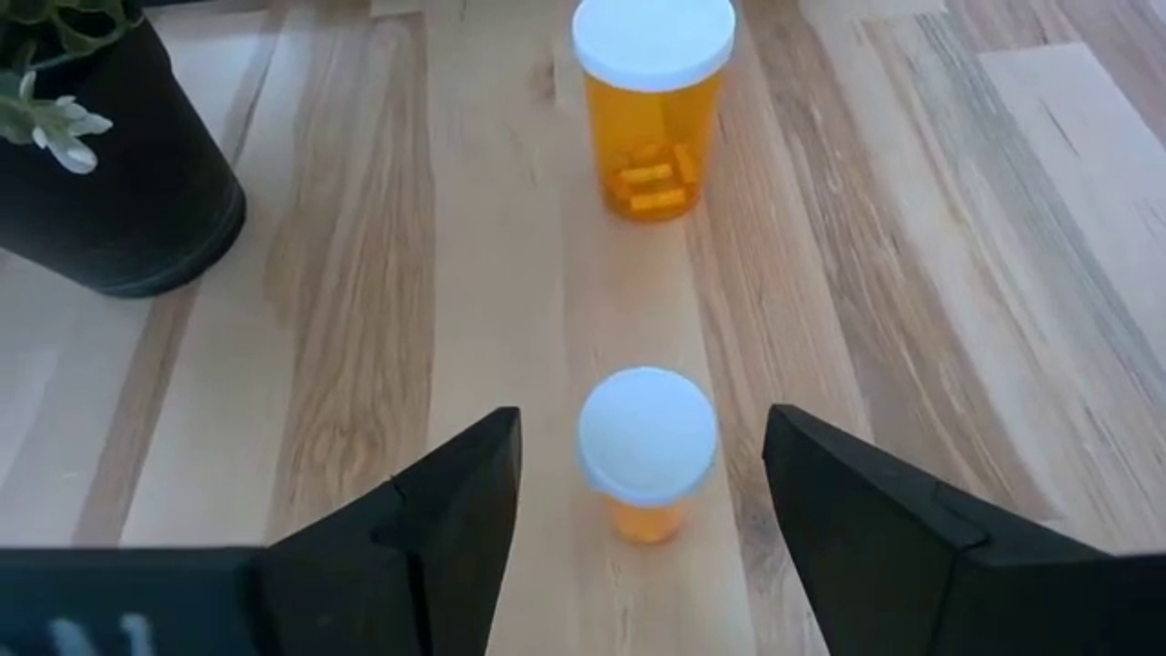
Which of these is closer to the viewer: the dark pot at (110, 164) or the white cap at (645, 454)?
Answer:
the white cap
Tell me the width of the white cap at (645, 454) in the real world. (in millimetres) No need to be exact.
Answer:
26 mm
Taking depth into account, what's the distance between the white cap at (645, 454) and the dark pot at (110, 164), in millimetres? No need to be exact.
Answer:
175 mm
